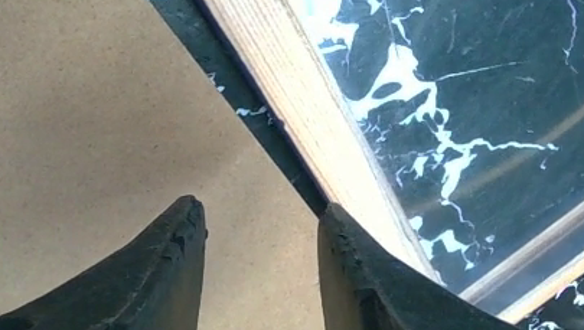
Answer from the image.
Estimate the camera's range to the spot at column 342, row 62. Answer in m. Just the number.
0.177
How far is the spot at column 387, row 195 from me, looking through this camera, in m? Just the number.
0.211
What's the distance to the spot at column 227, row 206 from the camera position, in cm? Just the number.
18.2
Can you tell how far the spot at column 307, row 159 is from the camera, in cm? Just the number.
17.2
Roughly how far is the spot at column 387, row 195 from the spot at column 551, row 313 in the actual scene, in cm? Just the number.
14.3
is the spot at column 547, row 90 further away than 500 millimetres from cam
no
